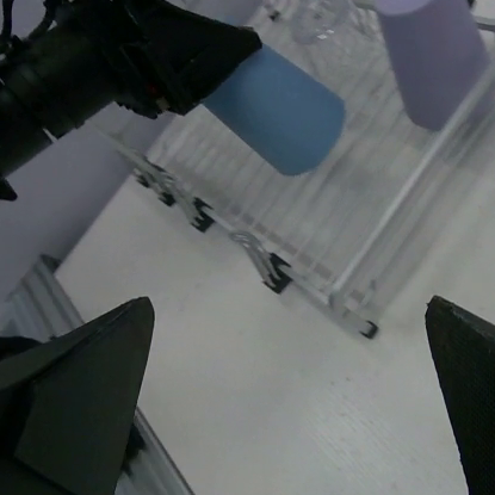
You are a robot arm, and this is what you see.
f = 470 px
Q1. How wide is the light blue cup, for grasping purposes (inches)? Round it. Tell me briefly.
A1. Something like 4 inches.

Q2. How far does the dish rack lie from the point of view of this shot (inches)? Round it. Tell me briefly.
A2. Around 20 inches.

